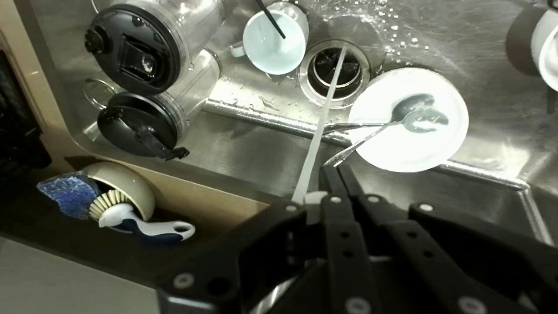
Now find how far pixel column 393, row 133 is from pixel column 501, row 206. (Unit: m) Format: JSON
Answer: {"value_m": 0.227}
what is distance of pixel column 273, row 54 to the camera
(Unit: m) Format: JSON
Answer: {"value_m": 0.458}
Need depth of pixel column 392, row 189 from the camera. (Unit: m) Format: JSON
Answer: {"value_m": 0.543}
